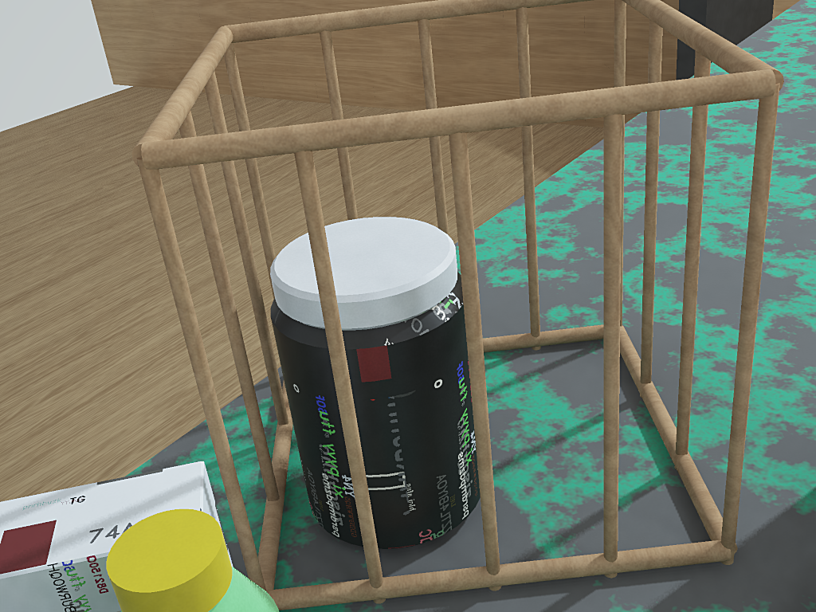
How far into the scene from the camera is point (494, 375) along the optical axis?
490mm

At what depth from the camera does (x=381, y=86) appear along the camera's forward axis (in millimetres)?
4124

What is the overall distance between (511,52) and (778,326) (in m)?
3.350

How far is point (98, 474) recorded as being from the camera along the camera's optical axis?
1.938 m

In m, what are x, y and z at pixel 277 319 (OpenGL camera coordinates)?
(-0.051, -0.005, -0.349)

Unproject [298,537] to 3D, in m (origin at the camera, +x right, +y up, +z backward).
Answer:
(-0.049, -0.103, -0.395)

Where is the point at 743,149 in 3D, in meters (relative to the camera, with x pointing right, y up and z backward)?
(0.285, 0.133, -0.749)

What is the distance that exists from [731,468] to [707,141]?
50.8cm

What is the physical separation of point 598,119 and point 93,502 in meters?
3.517

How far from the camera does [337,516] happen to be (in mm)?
375

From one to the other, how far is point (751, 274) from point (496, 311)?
0.879 feet

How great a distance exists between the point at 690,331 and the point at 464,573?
13.6cm

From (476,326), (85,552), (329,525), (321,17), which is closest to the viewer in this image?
(85,552)

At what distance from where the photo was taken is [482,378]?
307mm

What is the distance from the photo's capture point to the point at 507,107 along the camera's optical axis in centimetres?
26.1

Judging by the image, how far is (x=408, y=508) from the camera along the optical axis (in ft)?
1.195

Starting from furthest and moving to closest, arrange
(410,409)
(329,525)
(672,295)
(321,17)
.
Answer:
1. (672,295)
2. (321,17)
3. (329,525)
4. (410,409)

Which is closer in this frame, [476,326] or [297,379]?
[476,326]

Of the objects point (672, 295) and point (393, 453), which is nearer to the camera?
point (393, 453)

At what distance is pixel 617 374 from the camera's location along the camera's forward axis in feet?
1.013

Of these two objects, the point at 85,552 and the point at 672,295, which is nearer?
the point at 85,552

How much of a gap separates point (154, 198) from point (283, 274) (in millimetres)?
81

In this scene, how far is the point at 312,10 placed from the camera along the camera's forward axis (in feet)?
13.596
